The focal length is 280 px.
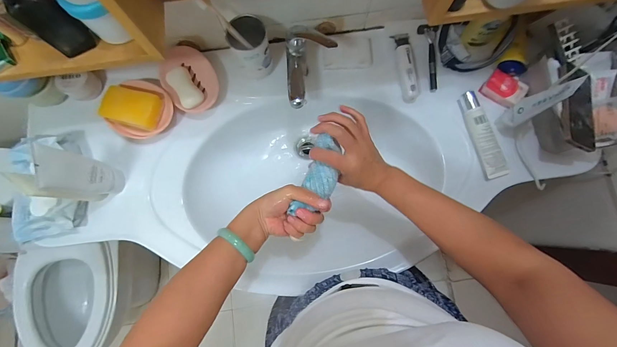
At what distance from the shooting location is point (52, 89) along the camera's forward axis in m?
0.577

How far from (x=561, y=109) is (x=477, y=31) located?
22.6cm

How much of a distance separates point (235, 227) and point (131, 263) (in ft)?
3.286

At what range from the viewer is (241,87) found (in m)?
0.653

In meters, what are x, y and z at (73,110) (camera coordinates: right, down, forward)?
(-0.526, -0.142, 0.630)

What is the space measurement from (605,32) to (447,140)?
12.97 inches

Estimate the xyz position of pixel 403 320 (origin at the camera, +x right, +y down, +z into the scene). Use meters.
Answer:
(0.106, 0.163, 0.313)

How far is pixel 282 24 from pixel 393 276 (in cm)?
53.1

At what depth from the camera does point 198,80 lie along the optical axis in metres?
0.598

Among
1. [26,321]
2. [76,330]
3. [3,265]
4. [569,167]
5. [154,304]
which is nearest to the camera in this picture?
[154,304]

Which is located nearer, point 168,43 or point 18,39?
point 18,39

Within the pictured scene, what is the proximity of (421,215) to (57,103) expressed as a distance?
755mm

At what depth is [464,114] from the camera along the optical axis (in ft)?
1.963

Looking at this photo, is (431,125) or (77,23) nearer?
(77,23)

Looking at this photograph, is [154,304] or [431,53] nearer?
[154,304]

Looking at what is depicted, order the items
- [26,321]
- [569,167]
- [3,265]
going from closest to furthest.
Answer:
[569,167], [26,321], [3,265]

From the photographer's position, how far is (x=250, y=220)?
0.408 m

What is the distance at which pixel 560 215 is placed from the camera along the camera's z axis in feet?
2.232

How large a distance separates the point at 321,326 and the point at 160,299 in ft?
0.622

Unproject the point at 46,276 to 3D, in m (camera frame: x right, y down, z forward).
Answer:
(-0.964, 0.379, 1.034)

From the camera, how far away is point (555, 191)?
0.683 metres

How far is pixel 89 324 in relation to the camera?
95.3cm

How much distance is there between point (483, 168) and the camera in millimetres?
567
